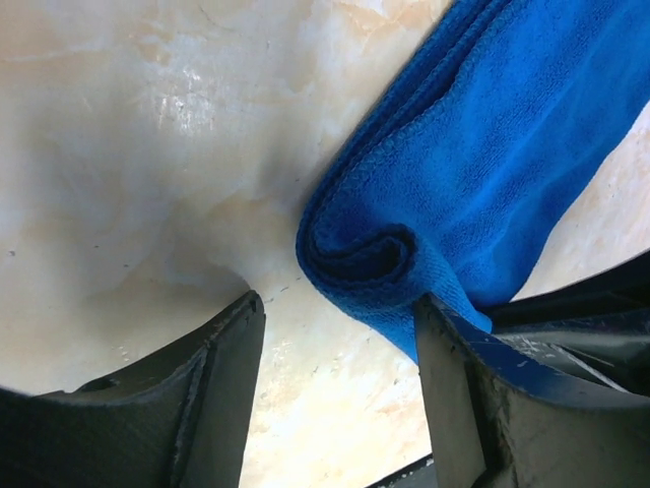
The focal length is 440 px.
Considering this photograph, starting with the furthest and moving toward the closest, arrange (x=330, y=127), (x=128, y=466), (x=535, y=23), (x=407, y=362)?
(x=407, y=362) → (x=535, y=23) → (x=330, y=127) → (x=128, y=466)

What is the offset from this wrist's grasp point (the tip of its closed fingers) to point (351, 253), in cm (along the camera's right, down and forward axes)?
(0.5, -1.6, 0.1)

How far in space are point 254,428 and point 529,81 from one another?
184 mm

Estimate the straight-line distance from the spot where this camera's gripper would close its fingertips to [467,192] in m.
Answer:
0.078

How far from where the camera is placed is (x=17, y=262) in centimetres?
10.3

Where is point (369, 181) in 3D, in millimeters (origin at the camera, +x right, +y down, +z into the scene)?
(15, -22, 151)

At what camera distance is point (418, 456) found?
0.311 meters

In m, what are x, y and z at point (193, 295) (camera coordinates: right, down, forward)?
(-0.041, 0.016, 0.137)

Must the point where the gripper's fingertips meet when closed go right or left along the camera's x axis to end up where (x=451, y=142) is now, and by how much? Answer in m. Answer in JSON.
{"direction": "right", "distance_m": 0.044}

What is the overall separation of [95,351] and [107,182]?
0.162ft

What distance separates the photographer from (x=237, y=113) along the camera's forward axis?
0.397 ft

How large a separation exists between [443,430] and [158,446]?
0.069 m

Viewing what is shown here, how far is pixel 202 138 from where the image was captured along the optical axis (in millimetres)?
118

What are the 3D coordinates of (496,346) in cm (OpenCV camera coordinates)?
(3.8, 2.3, 9.6)

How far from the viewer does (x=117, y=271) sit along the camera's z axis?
0.119 metres

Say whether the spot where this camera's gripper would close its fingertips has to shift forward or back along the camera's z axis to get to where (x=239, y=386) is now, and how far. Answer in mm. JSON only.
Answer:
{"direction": "back", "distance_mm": 37}

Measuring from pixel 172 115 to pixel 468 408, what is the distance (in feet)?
0.315

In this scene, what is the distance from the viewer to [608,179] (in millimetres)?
321

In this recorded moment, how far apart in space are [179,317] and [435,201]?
105 mm

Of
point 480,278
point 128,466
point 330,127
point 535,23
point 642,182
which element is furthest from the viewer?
point 642,182

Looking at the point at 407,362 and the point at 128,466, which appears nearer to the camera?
the point at 128,466

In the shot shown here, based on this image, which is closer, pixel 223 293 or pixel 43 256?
pixel 43 256

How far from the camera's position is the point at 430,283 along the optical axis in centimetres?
15.0

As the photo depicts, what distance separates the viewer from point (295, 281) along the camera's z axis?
0.161 meters

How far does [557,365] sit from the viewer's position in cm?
21.4

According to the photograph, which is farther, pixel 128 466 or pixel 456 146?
pixel 456 146

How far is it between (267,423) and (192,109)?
0.133m
